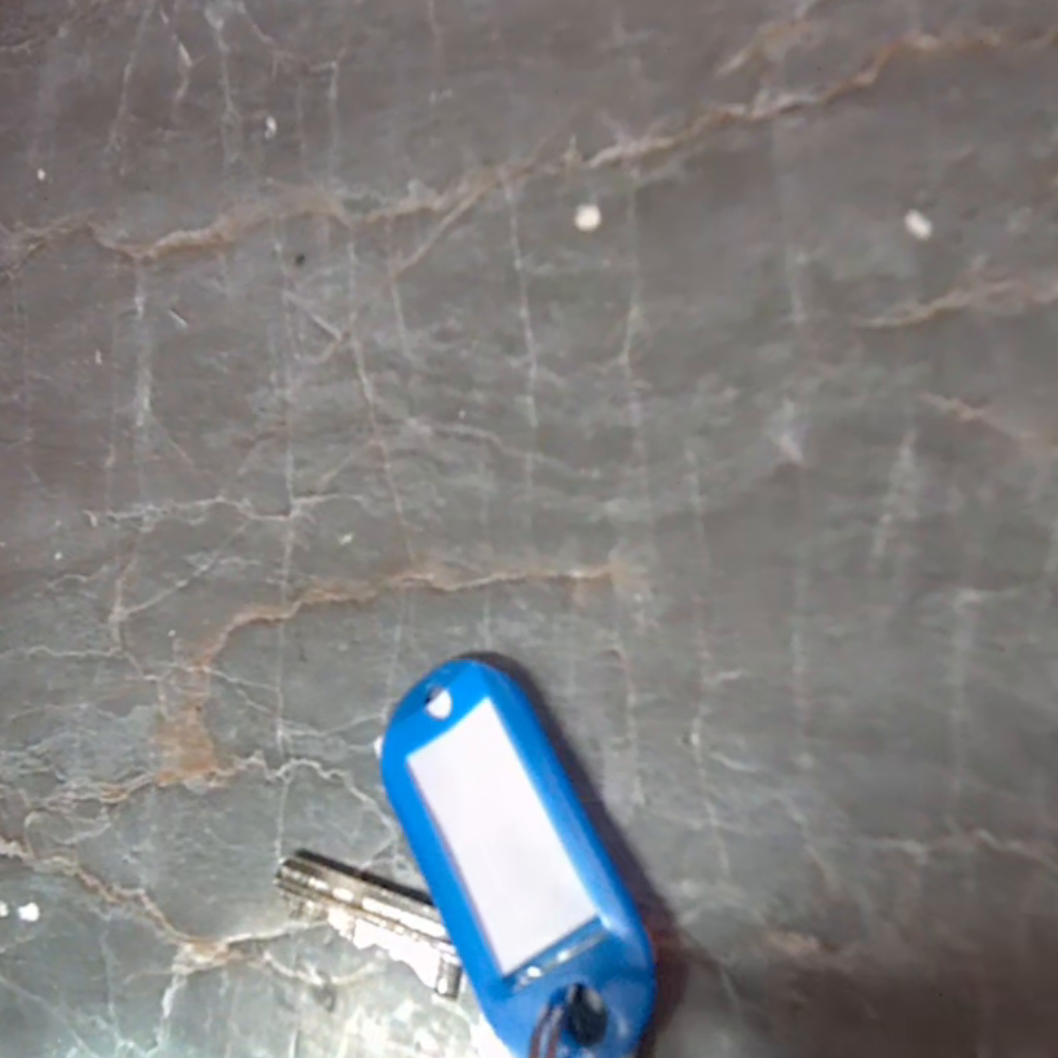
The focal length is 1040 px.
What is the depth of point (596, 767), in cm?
12.3
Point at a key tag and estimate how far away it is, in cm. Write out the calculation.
Location: (500, 828)
Edges: (464, 980), (639, 914)
Size in the image = √((639 - 464)² + (980 - 914)²) = 187 px
True size ≈ 2.2 cm
Depth = focal length × true size / size in the image = 1040 × 2.2 / 187 = 12.2 cm
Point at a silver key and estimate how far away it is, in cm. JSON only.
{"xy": [377, 912], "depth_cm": 13.5}
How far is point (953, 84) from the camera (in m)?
0.110
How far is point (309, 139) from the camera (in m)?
0.147
